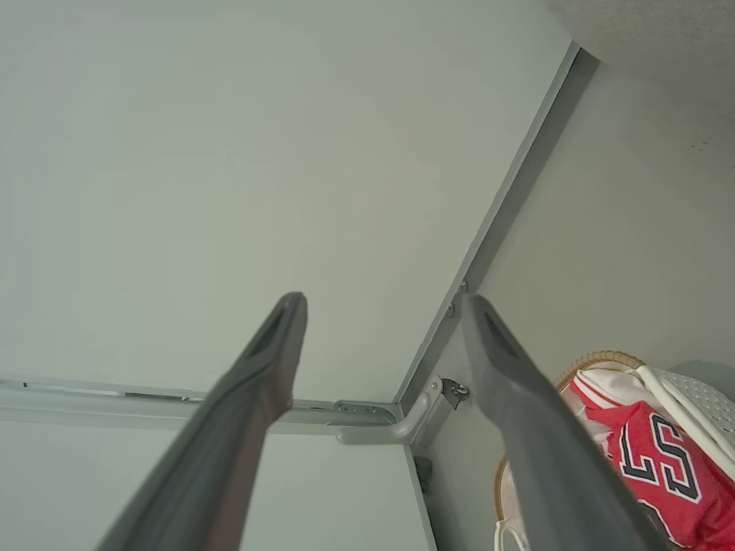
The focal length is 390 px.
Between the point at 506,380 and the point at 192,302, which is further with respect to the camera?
the point at 192,302

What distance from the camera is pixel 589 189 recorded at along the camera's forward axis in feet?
2.073

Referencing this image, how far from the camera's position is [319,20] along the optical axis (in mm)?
550

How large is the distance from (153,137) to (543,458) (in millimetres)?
692

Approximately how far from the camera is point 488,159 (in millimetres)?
703

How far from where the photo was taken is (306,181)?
0.679m

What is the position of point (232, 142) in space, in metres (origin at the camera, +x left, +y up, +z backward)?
(0.217, 0.214, -0.625)

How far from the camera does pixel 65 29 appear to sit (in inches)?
19.94

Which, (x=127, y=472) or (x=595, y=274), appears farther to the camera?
(x=127, y=472)

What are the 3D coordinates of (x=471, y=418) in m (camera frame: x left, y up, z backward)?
(-0.223, -0.305, -0.833)

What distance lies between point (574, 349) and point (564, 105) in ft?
1.467

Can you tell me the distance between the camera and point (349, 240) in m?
0.755

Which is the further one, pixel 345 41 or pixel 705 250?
pixel 345 41

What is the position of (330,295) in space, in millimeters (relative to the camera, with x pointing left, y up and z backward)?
(78, -41, -822)

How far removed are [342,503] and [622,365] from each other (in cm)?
60.9

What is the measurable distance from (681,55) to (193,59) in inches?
22.66

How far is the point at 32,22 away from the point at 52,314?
51.0 cm

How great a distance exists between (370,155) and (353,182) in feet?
0.183

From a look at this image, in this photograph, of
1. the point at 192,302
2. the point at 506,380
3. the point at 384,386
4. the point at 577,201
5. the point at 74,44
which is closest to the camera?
the point at 506,380

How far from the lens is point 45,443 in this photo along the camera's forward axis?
70.3 cm

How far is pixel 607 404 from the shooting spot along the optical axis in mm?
385

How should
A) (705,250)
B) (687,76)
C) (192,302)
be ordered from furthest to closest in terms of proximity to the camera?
(192,302), (705,250), (687,76)

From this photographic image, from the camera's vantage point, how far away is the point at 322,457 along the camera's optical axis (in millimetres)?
842
